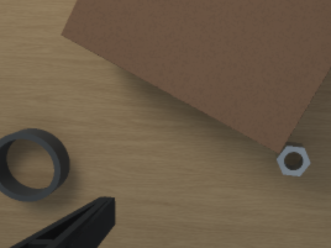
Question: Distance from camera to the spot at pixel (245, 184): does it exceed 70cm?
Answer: No.

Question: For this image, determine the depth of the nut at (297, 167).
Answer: 44.1cm.

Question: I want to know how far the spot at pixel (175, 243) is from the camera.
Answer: 51.7cm.

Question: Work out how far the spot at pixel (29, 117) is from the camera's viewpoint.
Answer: 52.4cm.

